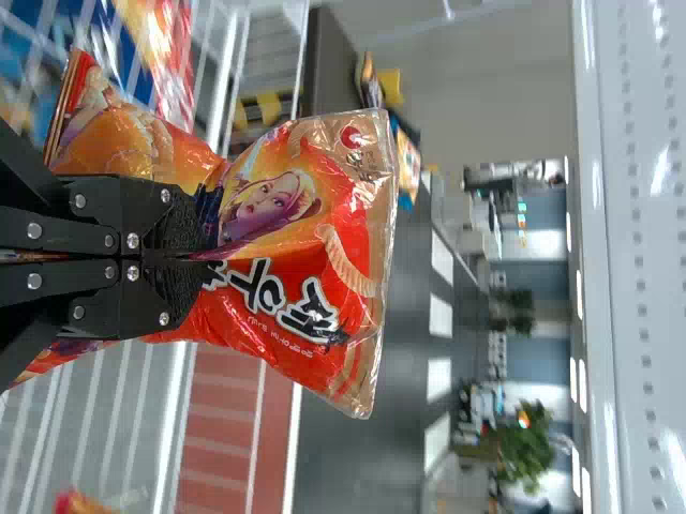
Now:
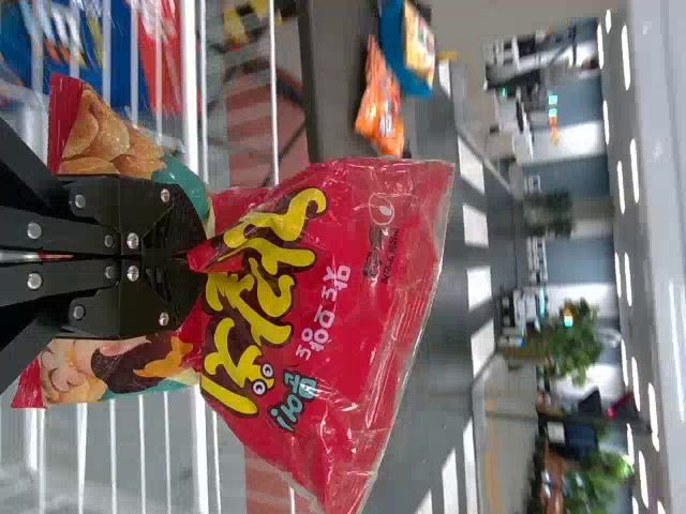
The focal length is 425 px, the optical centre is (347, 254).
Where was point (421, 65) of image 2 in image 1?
[407, 184]
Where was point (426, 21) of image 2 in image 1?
[414, 146]
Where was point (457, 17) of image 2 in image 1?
[442, 139]
